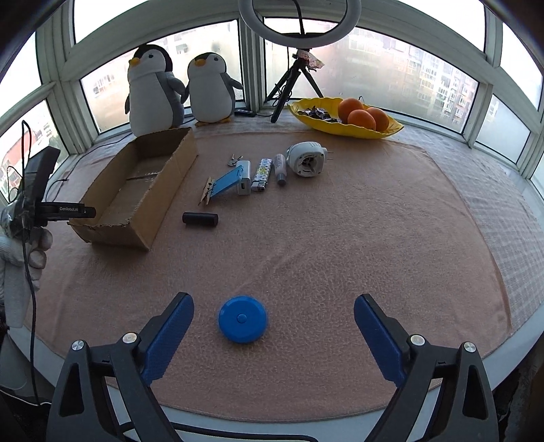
I'm trying to tell which is farther from the camera, the surface at (379, 158) or the blue card holder at (226, 179).
the surface at (379, 158)
Can you tell me which is farther away, the round white plug at (306, 159) or the tripod at (296, 68)?
the tripod
distance the tripod at (296, 68) and the black cylinder at (200, 218)
450 millimetres
The small tube at (281, 168) is how far from the camera?
338 millimetres
The round blue disc at (242, 319) is how far from the camera?
200 millimetres
